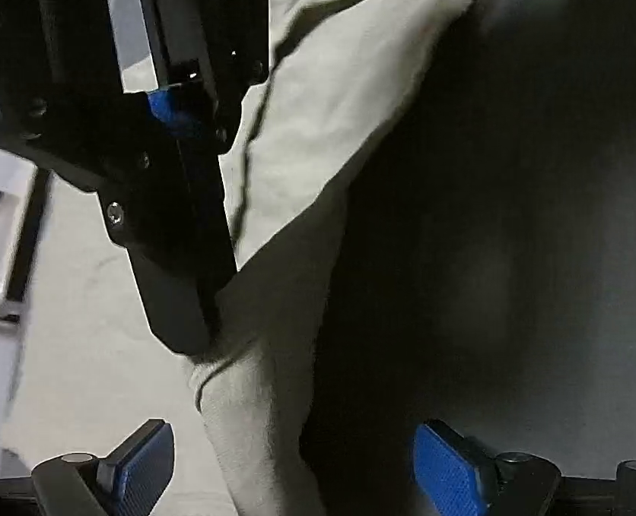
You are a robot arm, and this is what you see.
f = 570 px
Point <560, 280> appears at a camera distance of 15.6cm.
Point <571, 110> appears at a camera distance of 16.7cm.
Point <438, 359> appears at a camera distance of 18.2cm.
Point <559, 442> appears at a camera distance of 14.2cm.
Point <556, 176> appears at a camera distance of 16.6cm.
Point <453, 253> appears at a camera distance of 18.9cm.
